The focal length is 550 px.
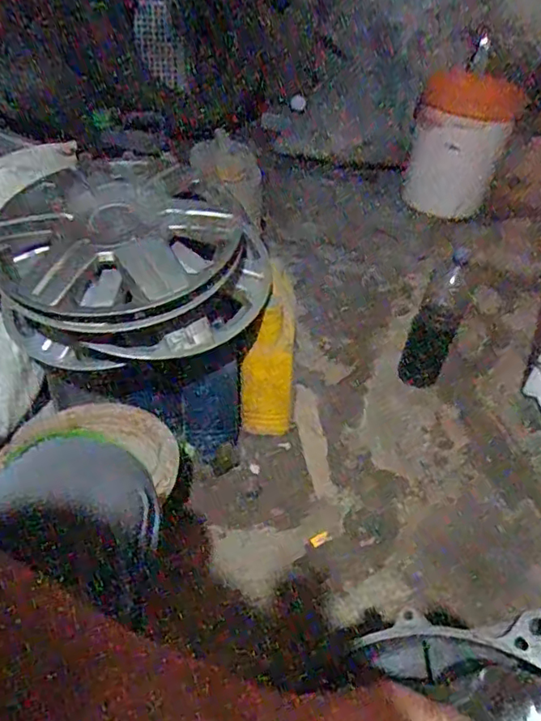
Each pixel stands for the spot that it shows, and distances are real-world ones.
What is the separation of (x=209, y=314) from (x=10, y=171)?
35.6cm

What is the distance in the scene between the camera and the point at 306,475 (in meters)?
0.985

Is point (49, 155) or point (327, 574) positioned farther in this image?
point (327, 574)

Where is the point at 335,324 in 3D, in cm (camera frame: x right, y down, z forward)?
(15.2, -8.4, 128.9)

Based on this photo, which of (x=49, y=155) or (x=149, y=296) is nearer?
(x=149, y=296)

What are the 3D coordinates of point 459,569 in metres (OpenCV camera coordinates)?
(0.305, 0.337, 0.892)

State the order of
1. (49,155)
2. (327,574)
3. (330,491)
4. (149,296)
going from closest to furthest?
1. (149,296)
2. (49,155)
3. (327,574)
4. (330,491)

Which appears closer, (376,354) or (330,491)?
(330,491)

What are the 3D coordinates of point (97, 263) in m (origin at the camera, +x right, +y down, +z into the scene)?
(-0.215, -0.121, 0.690)

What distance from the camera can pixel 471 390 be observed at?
45.36 inches

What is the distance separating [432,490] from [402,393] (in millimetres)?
215

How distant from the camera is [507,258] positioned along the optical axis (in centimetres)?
141.8

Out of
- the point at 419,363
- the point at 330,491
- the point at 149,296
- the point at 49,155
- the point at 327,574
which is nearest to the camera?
the point at 149,296

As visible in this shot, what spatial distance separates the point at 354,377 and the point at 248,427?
0.946ft

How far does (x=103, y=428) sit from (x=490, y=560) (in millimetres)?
667

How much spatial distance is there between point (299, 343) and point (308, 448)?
0.972 ft

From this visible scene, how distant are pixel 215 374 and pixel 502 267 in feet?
2.942

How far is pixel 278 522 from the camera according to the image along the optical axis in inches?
36.32

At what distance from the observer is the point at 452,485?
1005 millimetres

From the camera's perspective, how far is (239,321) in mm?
820

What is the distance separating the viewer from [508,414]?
3.679ft

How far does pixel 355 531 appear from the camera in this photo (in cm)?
91.5

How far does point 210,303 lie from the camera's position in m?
0.759
